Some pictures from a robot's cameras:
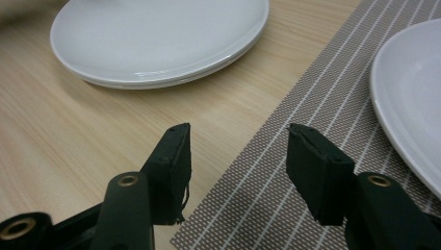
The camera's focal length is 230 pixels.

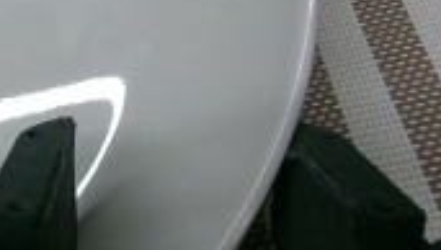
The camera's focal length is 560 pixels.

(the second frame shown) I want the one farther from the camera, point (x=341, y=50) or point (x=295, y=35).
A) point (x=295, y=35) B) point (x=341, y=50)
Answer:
B
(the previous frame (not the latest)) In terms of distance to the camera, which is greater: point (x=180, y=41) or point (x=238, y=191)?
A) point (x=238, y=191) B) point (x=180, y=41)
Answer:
B
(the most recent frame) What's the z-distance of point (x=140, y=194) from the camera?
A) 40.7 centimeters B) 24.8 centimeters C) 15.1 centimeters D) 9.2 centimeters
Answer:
D
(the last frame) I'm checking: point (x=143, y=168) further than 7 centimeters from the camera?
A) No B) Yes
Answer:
B
